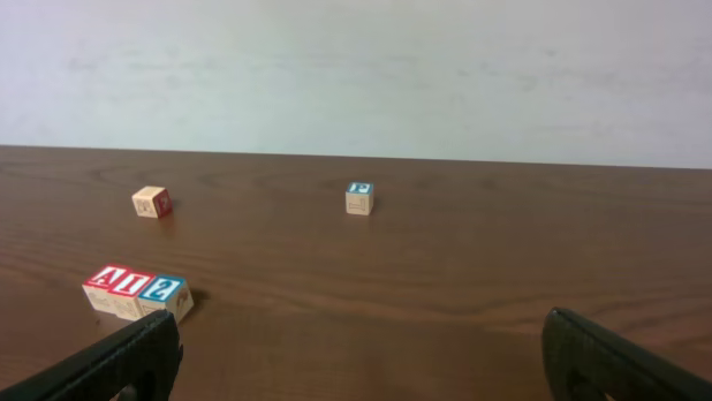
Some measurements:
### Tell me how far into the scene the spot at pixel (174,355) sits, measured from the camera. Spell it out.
Ten centimetres.

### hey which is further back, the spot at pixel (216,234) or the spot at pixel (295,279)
The spot at pixel (216,234).

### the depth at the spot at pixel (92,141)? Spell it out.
Seventy-five centimetres.

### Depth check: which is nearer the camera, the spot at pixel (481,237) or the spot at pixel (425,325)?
The spot at pixel (425,325).

